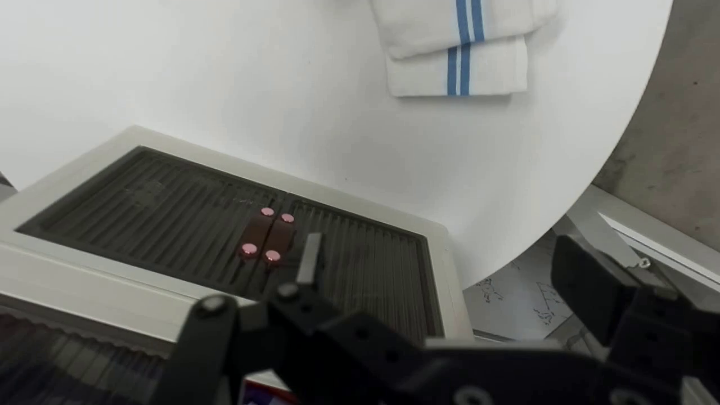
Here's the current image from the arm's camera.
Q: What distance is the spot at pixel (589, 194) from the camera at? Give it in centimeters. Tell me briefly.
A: 126.3 cm or so.
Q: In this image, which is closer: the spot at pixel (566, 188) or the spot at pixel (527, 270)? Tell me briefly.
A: The spot at pixel (566, 188), I think.
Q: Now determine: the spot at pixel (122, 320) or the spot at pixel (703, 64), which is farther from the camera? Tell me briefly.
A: That would be the spot at pixel (703, 64).
